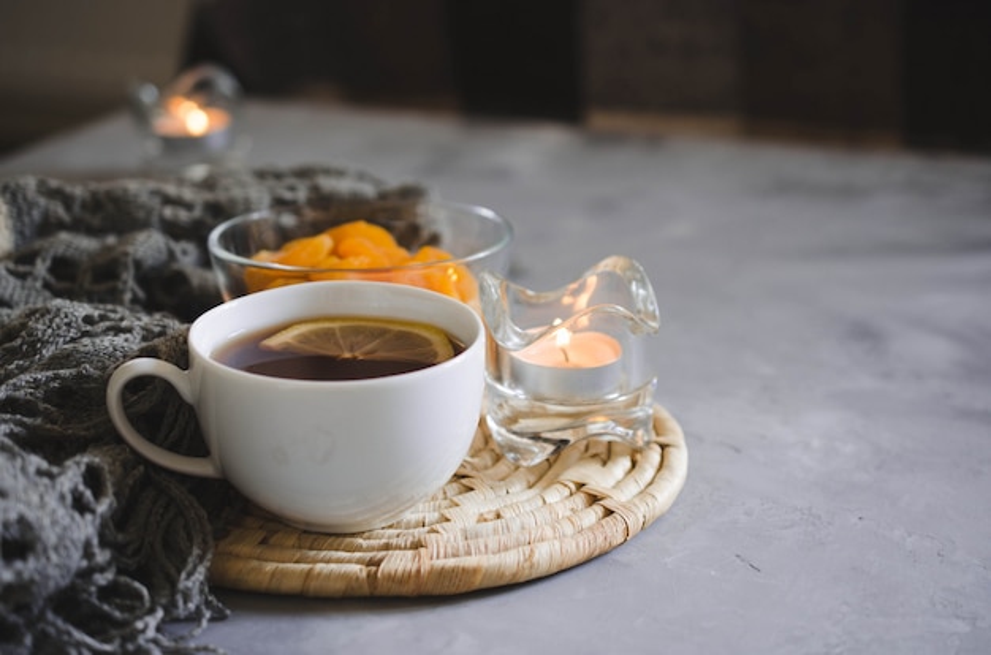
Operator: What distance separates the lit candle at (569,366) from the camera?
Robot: 680 mm
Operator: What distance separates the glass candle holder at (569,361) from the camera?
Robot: 683 mm
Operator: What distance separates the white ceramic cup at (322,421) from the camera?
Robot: 594 mm
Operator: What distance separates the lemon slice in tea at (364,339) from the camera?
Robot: 650 mm
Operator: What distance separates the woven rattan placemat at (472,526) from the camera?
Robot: 629 mm
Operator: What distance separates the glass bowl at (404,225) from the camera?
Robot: 817 mm
